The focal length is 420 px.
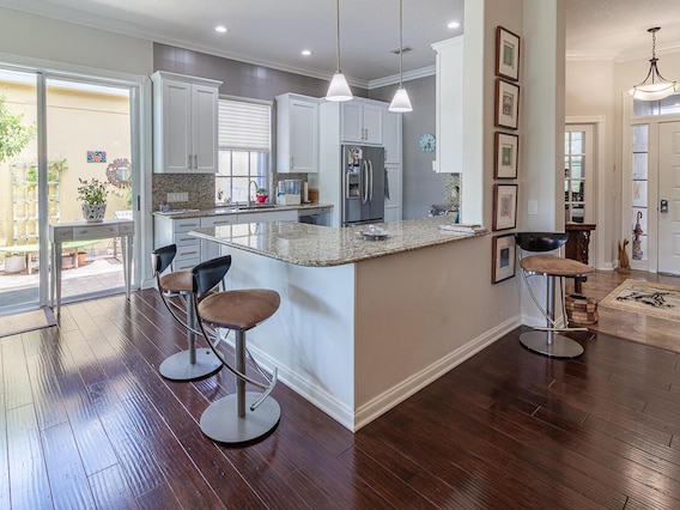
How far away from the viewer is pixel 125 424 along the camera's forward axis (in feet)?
7.36

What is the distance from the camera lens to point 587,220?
636cm

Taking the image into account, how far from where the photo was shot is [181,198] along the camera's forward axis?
5271 mm

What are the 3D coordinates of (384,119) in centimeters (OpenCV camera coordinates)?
(70, -214, 669)

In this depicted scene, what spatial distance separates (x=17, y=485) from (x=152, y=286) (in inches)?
138

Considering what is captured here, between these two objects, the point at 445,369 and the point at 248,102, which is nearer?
the point at 445,369

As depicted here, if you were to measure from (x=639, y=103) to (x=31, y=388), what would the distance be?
761 centimetres

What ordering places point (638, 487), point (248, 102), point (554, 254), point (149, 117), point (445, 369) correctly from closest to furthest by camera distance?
1. point (638, 487)
2. point (445, 369)
3. point (554, 254)
4. point (149, 117)
5. point (248, 102)

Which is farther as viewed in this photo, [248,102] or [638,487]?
[248,102]

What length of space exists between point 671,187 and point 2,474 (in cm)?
749

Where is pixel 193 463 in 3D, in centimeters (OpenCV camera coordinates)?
(-68, 97, 194)

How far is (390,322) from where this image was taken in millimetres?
2438

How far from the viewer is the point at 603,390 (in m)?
2.64

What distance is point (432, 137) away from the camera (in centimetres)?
651

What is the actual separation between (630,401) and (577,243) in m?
3.06

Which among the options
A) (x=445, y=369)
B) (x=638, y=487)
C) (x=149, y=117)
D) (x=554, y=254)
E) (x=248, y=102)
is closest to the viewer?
(x=638, y=487)

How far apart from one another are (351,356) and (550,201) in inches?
93.4

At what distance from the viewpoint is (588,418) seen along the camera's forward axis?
7.65 ft

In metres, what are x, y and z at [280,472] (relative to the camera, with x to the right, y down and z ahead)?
(-0.27, 0.97, 1.89)

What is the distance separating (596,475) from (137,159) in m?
5.09

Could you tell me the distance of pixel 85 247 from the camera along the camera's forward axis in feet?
15.4

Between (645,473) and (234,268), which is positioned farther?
(234,268)

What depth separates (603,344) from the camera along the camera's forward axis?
3.41 m
